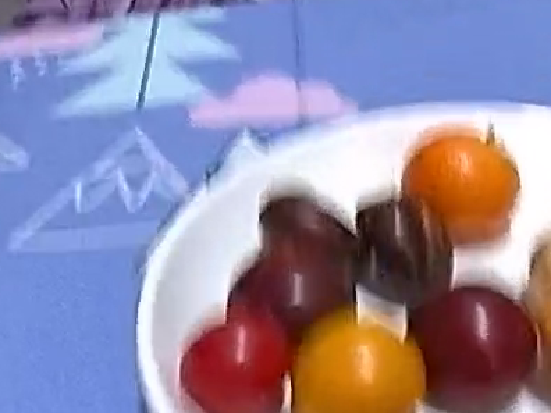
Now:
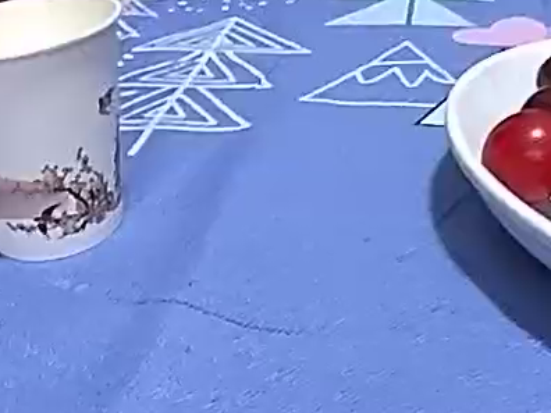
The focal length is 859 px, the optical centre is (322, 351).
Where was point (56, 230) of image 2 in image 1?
out of view
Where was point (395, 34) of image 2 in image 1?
[124, 122]
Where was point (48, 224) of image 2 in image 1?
out of view
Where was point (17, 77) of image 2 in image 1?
out of view
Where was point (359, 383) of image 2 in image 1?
out of view
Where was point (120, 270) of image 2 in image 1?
out of view
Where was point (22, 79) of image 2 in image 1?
out of view
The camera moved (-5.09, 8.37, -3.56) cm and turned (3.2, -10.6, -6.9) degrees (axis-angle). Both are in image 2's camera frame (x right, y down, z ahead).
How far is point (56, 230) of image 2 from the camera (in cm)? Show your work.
Match in image 1: out of view, so can't triangulate
Depth by eye ≈ 29.3 cm
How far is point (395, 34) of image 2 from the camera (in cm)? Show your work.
Match in image 1: (124, 122)
Lens distortion: too large to triangulate
Depth by eye ≈ 47.5 cm
